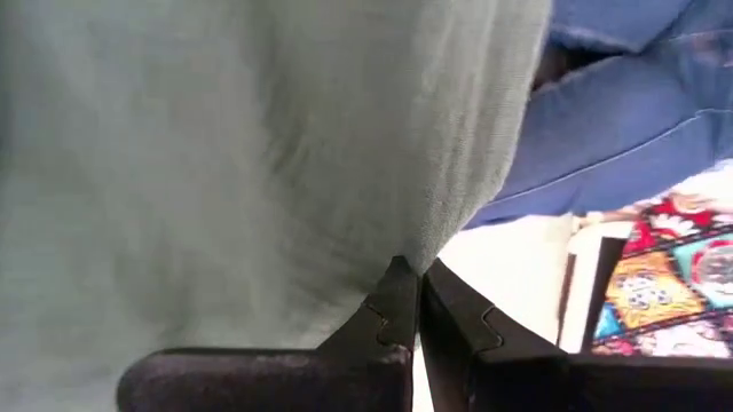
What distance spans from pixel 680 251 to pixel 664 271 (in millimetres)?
106

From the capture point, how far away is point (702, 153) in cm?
50.2

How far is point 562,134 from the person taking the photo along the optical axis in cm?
47.4

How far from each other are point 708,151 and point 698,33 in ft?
0.511

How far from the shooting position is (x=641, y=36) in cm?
47.3

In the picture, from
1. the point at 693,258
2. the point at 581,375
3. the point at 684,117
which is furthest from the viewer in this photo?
the point at 693,258

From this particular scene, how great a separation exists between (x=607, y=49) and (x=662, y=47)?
7.0cm

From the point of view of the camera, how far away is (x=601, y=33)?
46.5 centimetres

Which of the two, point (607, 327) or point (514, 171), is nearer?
point (514, 171)

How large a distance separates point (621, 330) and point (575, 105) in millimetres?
1575

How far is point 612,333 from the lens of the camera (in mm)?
1651

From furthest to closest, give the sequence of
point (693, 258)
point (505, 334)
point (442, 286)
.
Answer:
point (693, 258), point (442, 286), point (505, 334)

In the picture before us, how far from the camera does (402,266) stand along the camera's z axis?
97mm

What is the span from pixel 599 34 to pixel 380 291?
21.24 inches

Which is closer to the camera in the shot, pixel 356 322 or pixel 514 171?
pixel 356 322

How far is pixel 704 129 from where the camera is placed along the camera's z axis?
0.482 meters

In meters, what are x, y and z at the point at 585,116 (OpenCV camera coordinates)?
(0.278, -0.121, 0.474)

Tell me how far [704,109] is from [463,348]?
60.6 cm

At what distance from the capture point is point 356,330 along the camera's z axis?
0.064 metres

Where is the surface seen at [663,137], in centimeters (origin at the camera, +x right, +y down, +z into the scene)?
(38.1, -9.3, 47.5)

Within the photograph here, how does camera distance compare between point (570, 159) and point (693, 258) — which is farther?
point (693, 258)

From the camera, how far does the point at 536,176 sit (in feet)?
1.577

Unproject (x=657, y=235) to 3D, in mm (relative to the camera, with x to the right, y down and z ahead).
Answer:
(1174, 104, 1493)
